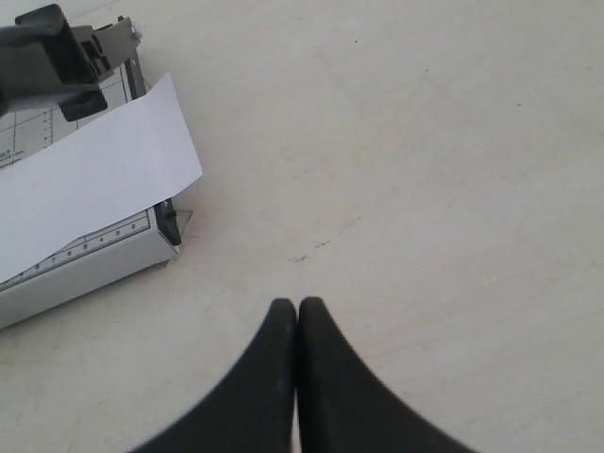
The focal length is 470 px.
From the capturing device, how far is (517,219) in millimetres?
269

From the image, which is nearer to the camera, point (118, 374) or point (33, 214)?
point (118, 374)

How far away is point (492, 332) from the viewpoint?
0.237m

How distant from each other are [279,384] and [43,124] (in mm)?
347

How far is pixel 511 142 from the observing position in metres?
0.300

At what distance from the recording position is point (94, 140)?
0.331 meters

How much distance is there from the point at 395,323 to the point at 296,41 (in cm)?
26.3

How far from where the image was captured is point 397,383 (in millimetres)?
233

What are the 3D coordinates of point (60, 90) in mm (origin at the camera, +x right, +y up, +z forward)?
(-99, 46, 197)

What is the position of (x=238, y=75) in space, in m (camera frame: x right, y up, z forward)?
(-0.050, 0.106, 0.397)

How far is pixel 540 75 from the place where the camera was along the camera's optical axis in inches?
12.82

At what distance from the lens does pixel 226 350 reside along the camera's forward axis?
0.262 meters

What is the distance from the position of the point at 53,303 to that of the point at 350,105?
0.791ft

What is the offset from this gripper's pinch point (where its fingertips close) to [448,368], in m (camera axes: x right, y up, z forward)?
(0.075, -0.049, 0.111)

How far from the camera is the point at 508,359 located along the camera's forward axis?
0.750 ft

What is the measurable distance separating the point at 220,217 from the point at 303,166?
6.7 cm

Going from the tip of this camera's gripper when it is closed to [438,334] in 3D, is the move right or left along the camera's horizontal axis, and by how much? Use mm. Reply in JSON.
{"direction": "right", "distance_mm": 73}

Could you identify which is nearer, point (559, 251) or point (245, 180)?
point (559, 251)

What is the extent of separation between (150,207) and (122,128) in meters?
0.080

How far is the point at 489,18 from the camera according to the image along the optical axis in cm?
37.1

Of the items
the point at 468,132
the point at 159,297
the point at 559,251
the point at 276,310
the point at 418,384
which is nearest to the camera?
the point at 276,310

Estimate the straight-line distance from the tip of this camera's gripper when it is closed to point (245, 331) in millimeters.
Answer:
153

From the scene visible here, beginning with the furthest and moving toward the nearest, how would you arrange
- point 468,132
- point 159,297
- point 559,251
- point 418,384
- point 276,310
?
point 468,132, point 159,297, point 559,251, point 418,384, point 276,310

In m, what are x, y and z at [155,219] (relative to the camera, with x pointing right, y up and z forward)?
(-0.084, -0.011, 0.277)

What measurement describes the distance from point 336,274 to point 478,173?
11.0 centimetres

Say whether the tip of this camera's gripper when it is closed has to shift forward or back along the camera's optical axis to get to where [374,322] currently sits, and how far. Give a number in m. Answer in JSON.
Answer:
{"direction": "forward", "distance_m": 0.132}
